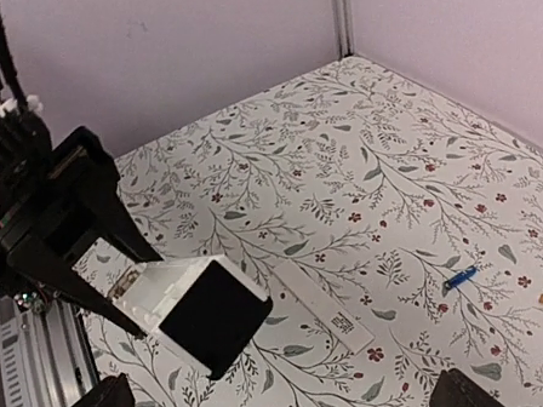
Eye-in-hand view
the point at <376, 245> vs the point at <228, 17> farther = point at <228, 17>
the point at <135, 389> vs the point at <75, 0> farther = point at <75, 0>
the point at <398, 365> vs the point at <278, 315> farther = point at <278, 315>
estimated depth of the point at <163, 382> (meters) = 0.415
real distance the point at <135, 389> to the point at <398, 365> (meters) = 0.283
